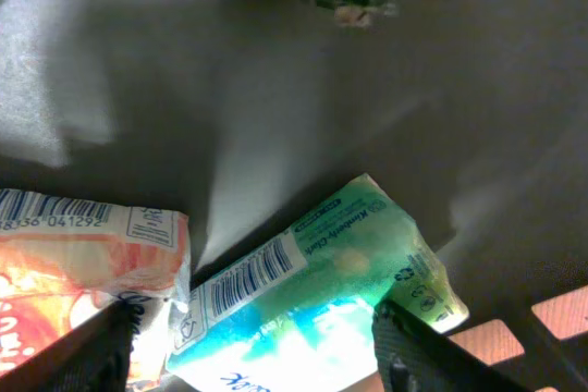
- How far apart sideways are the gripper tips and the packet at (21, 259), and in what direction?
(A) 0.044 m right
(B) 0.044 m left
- (B) 0.044 m left
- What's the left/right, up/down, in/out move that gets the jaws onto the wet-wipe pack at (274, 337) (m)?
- 0.008 m right / 0.002 m down / 0.003 m back
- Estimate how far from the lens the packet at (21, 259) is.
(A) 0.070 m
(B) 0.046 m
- (A) 0.070 m
